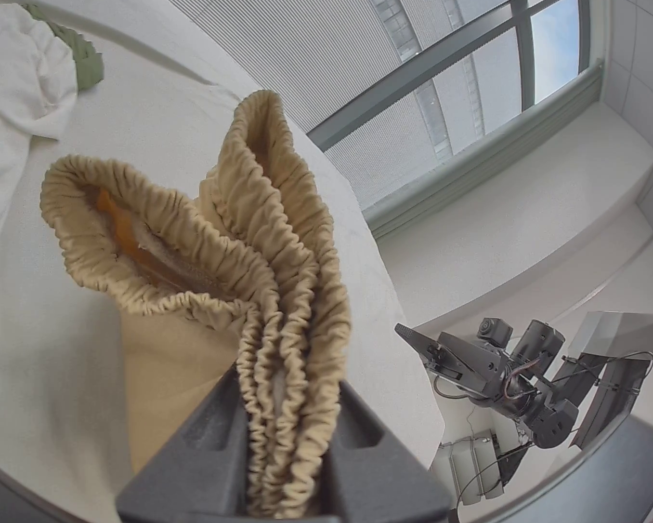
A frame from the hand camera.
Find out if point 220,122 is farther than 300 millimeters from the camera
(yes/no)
yes
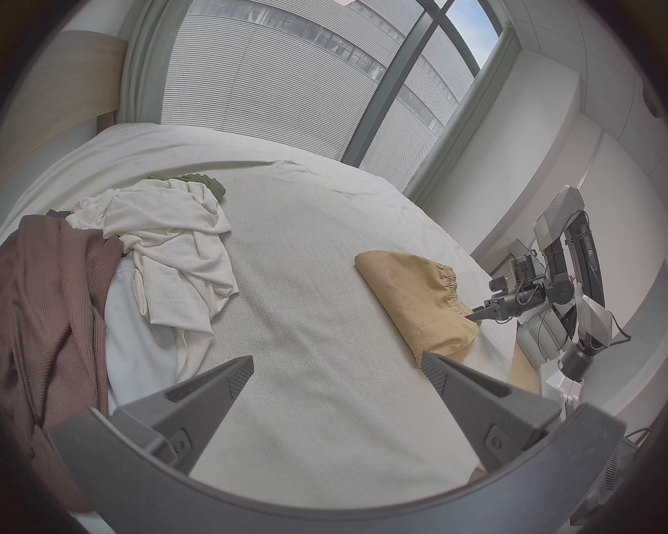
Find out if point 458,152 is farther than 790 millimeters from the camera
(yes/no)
yes
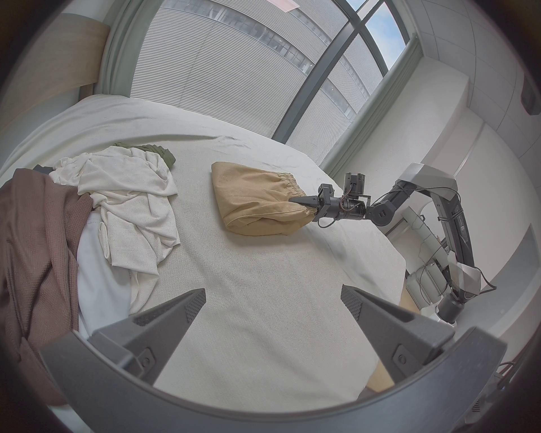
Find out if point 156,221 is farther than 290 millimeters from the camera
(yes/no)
no
